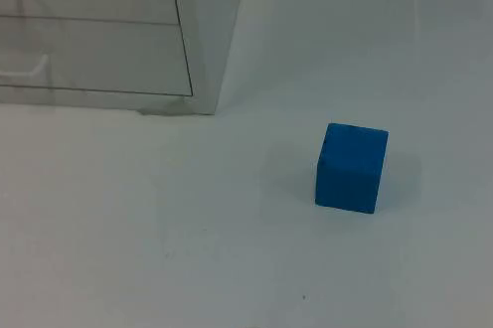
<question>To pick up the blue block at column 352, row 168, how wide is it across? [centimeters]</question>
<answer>4.9 centimeters.</answer>
